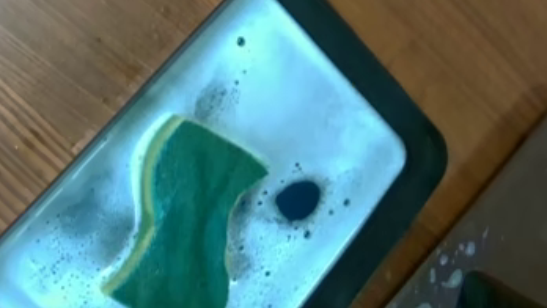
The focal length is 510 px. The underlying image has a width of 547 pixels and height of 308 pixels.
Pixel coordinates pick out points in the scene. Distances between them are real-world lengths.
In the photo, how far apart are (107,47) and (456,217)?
11.34 inches

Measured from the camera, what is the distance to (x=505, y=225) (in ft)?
1.42

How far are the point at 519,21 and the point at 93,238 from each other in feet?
1.23

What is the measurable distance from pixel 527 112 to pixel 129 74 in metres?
0.32

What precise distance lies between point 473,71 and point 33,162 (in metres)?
0.33

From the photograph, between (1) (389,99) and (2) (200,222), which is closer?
(2) (200,222)

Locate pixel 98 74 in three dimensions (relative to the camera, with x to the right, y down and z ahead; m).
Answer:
(-0.106, -0.048, 0.295)

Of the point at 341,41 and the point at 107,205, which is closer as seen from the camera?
the point at 107,205

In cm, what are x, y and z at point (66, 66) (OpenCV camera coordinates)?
(-12.3, -5.2, 28.7)

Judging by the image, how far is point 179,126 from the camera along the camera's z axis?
0.28 meters

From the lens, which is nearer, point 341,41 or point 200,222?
point 200,222

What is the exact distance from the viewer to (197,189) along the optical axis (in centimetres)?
29.0

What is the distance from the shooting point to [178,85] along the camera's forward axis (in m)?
0.31

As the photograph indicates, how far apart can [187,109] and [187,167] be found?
45mm

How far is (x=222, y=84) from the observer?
12.74 inches

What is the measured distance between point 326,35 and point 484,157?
6.84 inches

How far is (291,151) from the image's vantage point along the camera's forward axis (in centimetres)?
34.6

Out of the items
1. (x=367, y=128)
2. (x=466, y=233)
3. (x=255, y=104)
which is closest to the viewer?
(x=255, y=104)

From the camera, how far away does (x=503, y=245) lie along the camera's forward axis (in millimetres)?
433

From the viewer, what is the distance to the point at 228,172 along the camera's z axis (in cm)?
29.8

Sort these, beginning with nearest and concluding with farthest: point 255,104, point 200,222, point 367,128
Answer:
point 200,222 < point 255,104 < point 367,128

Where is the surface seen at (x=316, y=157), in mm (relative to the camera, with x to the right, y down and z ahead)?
(28, 2, 354)

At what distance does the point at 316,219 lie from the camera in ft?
1.16
